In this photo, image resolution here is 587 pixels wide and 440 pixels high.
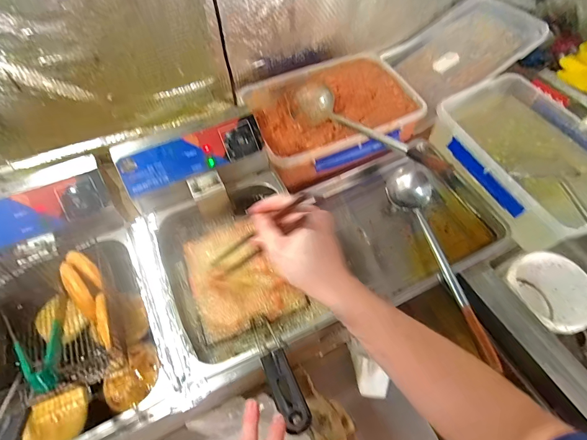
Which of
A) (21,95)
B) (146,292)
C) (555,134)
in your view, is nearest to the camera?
(146,292)

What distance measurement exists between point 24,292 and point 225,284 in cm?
33.1

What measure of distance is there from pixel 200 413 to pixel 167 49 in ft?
2.40

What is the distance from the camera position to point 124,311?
59.2 centimetres

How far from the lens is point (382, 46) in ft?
3.26

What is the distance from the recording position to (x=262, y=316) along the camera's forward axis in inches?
22.31

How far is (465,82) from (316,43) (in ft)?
1.33

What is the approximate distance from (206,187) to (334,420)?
46.2cm

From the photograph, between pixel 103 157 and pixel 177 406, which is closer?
pixel 177 406

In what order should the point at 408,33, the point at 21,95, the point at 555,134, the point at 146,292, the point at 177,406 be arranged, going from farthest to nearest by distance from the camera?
1. the point at 408,33
2. the point at 555,134
3. the point at 21,95
4. the point at 146,292
5. the point at 177,406

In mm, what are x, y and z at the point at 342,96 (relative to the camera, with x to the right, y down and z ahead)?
(125, -313, 874)

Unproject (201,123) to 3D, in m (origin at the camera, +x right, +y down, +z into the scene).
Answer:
(-0.253, -0.265, 0.947)

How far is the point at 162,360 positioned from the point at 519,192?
755mm

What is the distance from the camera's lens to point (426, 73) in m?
0.99

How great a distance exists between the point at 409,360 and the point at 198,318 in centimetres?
35.6

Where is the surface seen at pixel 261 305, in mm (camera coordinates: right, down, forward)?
(-53, 142, 574)

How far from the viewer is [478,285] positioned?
2.527 ft

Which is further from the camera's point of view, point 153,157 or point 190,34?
point 190,34

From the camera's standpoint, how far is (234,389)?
57.6 cm

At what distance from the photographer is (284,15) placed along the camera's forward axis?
80.8cm

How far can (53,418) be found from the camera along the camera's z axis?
51.3 cm

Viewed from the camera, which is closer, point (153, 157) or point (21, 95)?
point (153, 157)

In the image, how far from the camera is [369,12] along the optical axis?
887 mm
